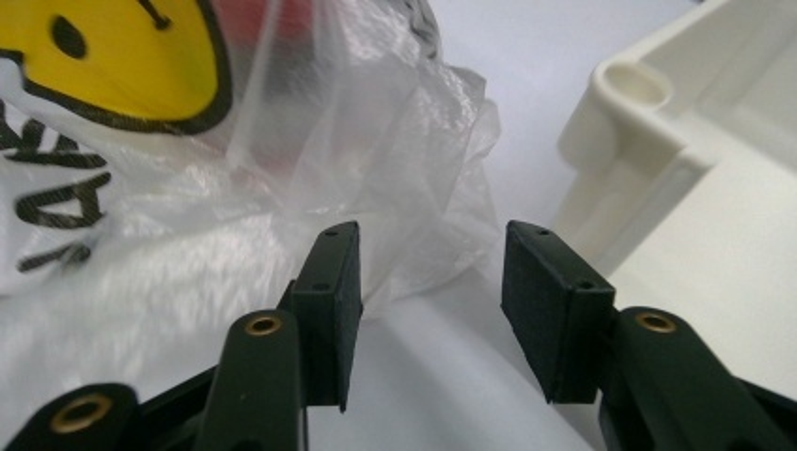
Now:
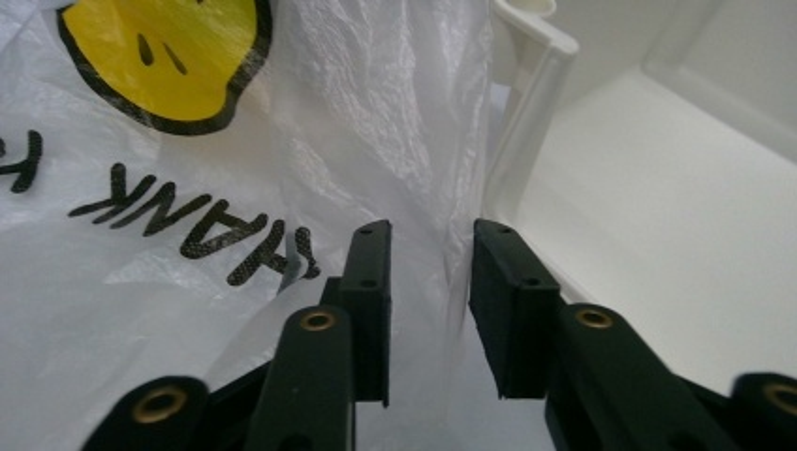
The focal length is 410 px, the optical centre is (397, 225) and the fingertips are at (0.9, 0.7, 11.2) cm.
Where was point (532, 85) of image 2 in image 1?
[652, 193]
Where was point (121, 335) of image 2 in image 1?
out of view
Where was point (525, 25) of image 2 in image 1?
[636, 121]
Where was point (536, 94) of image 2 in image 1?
[655, 202]
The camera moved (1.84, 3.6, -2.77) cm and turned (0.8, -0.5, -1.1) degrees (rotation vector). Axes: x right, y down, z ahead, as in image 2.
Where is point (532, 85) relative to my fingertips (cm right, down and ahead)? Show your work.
Same point in image 1: (652, 193)
Lens distortion: small
Without the rotation = (652, 193) rotated by (-0.8, 0.5, 1.1) degrees = (657, 204)
Shift in x = 657 - 532 = 125 px
Pixels from centre = 657 - 397 = 260 px
Depth = (focal length × move right - pixels from centre × move ahead) / shift = (410 × 1.84 - 260 × (-2.77)) / 125 = (754.4 - (-720.2)) / 125 = 1474.6 / 125 = 11.8 cm
Right of the camera = (x - centre x) × depth / focal length = (532 - 397) × 11.8 / 410 = 3.9 cm
Down from the camera = (y - centre y) × depth / focal length = (85 - 225) × 11.8 / 410 = -4.0 cm
Offset = (right, down, depth) - fingertips = (3.9, -4.0, 11.8) - (0.9, 0.7, 11.2) = (3.0, -4.7, 0.6) cm
Between the fingers? no
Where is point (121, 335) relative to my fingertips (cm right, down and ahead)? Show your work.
Same point in image 1: out of view, so can't triangulate
Depth ≈ 12.0 cm
Right of the camera = (x - centre x) × depth / focal length = (121 - 397) × 12.0 / 410 = -8.1 cm
Down from the camera = (y - centre y) × depth / focal length = (335 - 225) × 12.0 / 410 = 3.2 cm
Offset = (right, down, depth) - fingertips = (-8.1, 3.2, 12.0) - (0.9, 0.7, 11.2) = (-9.0, 2.5, 0.8) cm
Between the fingers? no
